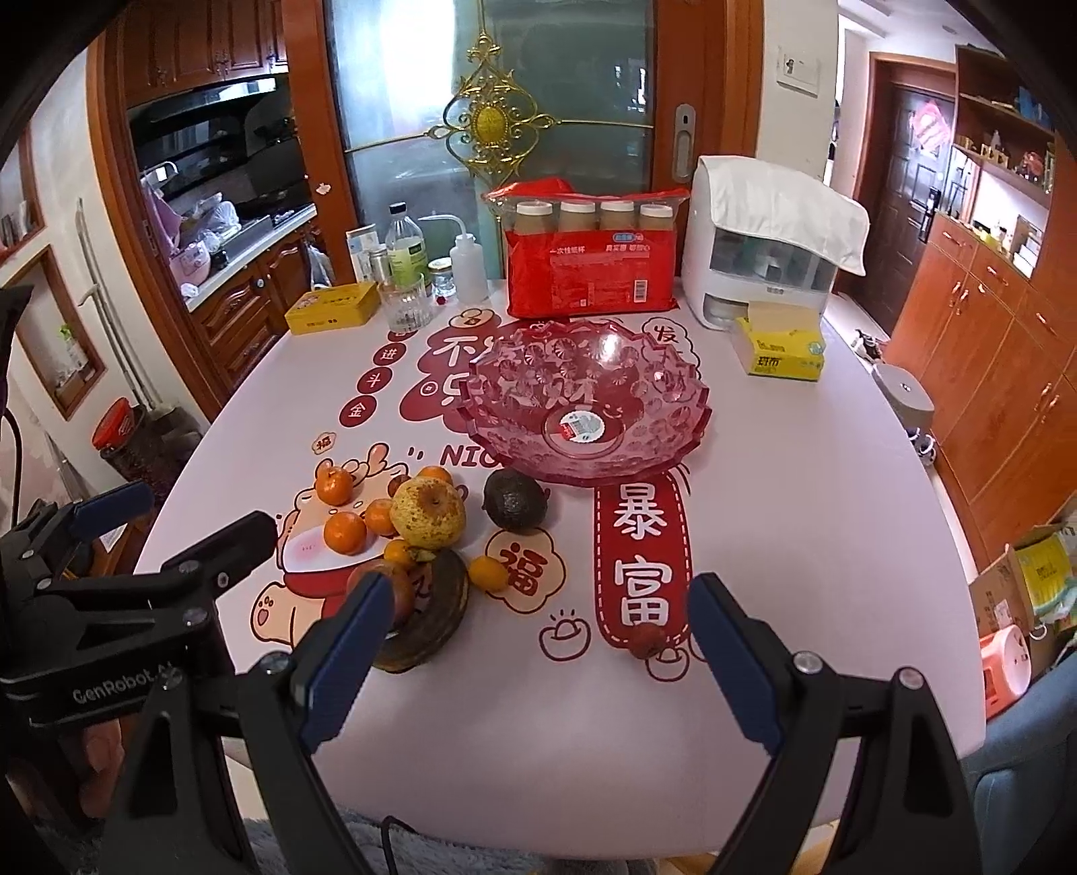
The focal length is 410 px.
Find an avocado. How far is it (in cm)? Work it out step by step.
Position in the image: (513, 499)
Endpoints: (484, 489), (545, 513)
Apparent size = sqrt((545 - 484)^2 + (513 - 489)^2) = 66 px
Actual size ≈ 6.4 cm
Depth = focal length * actual size / apparent size = 410 * 6.4 / 66 = 39.8 cm
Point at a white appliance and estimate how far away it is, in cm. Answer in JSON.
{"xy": [768, 232], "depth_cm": 45.8}
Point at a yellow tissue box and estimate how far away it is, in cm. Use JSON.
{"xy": [779, 338], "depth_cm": 53.1}
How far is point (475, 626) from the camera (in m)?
0.345
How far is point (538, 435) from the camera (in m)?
0.488
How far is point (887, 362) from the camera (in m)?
1.684
